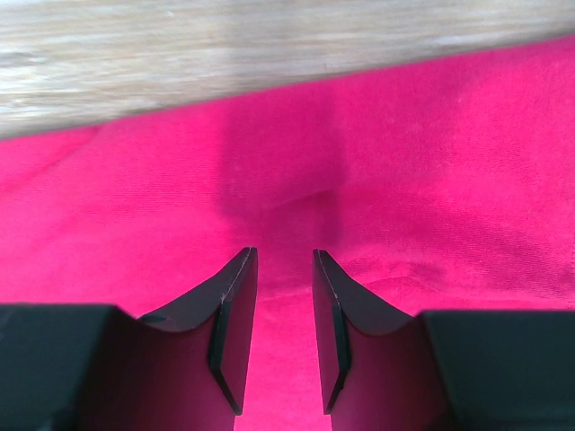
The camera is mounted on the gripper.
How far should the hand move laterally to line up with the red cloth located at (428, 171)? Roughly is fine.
2 inches right

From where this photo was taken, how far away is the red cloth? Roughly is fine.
~5 inches

